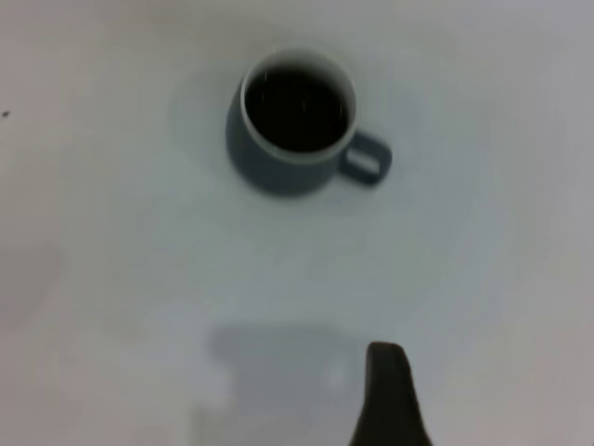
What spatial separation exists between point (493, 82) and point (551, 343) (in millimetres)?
237

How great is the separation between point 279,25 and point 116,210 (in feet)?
0.702

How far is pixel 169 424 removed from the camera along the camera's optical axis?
0.409 metres

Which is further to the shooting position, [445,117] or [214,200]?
[445,117]

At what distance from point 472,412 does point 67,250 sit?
1.108ft

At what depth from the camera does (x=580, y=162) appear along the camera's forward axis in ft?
1.702

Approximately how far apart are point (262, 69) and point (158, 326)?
20.6cm

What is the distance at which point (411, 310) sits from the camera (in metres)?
0.460

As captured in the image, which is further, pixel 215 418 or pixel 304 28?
pixel 304 28

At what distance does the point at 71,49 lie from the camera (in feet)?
1.506

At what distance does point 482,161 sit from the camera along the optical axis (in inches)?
19.74

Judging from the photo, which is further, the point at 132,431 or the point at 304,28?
the point at 304,28

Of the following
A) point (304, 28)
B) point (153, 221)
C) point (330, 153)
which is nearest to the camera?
point (330, 153)

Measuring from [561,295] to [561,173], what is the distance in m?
0.111

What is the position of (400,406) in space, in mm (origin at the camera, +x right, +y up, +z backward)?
(18, -30, -96)

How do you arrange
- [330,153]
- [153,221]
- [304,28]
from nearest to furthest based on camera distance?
[330,153]
[153,221]
[304,28]

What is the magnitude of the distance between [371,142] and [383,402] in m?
0.399

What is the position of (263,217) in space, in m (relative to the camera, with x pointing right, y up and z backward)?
(-0.023, 0.008, -0.455)

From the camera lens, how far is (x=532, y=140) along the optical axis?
0.515m

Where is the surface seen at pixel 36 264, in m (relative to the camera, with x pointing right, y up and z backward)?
(-0.187, -0.027, -0.417)

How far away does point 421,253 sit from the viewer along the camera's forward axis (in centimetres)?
47.3

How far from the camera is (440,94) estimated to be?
1.669 ft

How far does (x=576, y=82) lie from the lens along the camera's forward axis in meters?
0.537
